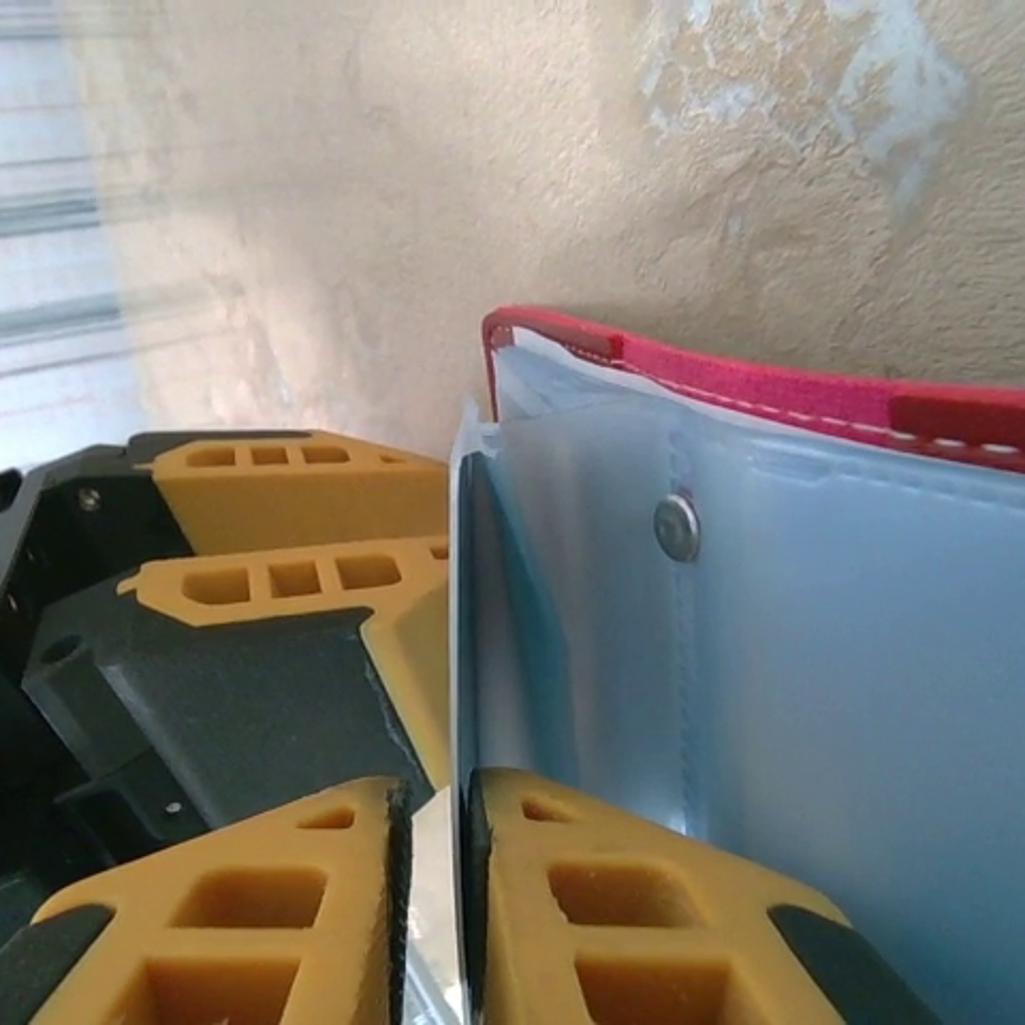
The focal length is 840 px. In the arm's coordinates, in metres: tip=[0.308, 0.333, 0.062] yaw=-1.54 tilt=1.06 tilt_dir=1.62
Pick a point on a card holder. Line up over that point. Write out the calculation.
Card holder: pixel (868, 643)
Going straight down, the gripper lands at: (657, 716)
Error right in the image: about 0.026 m
Error up in the image: about 0.029 m
Image right, in the arm's axes = (cos(yaw), sin(yaw)) = (cos(-1.54), sin(-1.54)) = (0.031, -1.000)
Image up, in the arm's axes = (-sin(yaw), cos(yaw)) = (1.000, 0.031)
Move = error right * image right + error up * image up = 0.026 * (0.031, -1.000) + 0.029 * (1.000, 0.031) = (0.030, -0.025) m
New position = tip + move = (0.308, 0.333) + (0.030, -0.025) = (0.338, 0.308) m
Length of the move = sqrt(0.030^2 + (-0.025)^2) = 0.039 m
Lined up before the move (within 0.02 m)? 0.039 >= 0.02, so no
